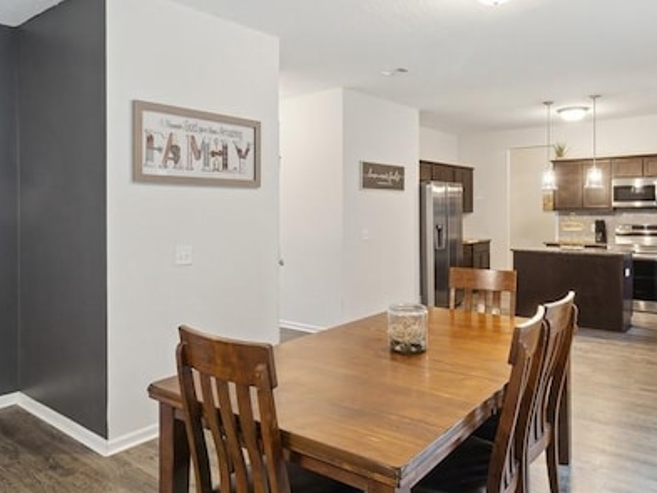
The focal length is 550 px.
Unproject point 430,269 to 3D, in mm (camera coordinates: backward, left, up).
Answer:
(-6860, -1270, -295)

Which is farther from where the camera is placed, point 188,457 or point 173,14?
point 173,14

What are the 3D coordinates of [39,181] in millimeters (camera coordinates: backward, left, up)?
(-3481, 1822, 409)

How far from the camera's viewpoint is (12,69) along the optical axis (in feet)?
12.1

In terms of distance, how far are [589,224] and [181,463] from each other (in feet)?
24.3

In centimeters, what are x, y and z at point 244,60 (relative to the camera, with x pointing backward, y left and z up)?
(-374, 56, 124)

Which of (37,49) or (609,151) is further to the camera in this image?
(609,151)

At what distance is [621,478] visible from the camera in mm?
2603

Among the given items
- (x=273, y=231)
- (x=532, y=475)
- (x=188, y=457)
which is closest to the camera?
(x=188, y=457)

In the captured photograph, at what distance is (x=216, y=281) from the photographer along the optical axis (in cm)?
354

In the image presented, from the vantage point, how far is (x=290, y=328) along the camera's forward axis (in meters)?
5.91

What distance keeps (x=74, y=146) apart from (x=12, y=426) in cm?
174

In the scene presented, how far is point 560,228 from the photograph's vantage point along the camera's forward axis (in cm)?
806

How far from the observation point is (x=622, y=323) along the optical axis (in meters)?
5.57

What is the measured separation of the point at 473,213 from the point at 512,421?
759 centimetres

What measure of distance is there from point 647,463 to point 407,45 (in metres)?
3.15

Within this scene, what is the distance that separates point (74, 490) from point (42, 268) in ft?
4.88

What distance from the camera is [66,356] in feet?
10.8

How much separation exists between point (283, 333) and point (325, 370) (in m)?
3.88

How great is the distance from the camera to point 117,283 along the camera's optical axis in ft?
9.85

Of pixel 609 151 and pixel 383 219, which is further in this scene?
pixel 609 151

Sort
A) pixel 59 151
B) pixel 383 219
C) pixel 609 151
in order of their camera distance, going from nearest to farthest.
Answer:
pixel 59 151
pixel 383 219
pixel 609 151

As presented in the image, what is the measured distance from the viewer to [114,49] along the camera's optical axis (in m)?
2.99
